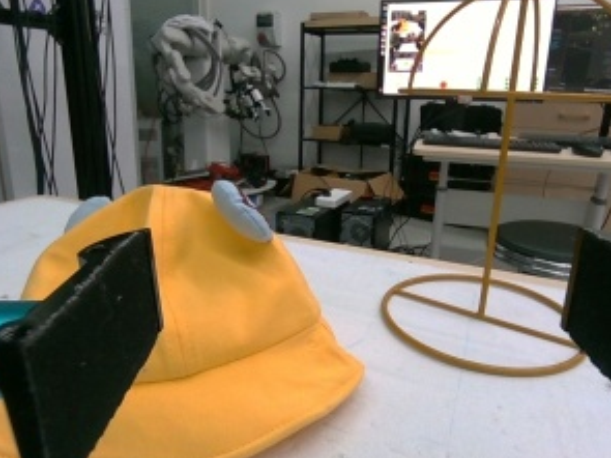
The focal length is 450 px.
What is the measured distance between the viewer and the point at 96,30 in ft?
4.484

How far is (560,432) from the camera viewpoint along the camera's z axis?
0.245 m

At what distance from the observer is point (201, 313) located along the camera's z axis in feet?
0.778

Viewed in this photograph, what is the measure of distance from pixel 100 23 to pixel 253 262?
1.442 meters

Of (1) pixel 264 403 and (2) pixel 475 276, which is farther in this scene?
(2) pixel 475 276

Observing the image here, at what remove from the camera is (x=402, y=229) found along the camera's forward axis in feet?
8.671

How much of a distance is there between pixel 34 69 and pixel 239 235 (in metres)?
1.508

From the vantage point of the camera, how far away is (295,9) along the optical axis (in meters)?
3.335

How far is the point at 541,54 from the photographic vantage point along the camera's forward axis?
60.65 inches

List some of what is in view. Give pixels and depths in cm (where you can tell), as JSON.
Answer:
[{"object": "stand", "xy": [502, 185]}, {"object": "hat", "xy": [185, 318], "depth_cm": 23.3}]

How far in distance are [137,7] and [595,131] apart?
2.876m

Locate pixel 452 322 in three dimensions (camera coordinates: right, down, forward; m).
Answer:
(0.118, 0.075, 0.359)

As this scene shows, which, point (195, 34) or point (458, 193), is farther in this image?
point (195, 34)

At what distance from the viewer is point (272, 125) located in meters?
3.616

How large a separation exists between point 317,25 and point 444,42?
1.545m

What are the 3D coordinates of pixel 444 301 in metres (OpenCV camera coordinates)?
(0.123, 0.064, 0.396)

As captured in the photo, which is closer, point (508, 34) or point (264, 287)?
point (264, 287)

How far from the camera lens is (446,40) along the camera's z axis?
1633 mm
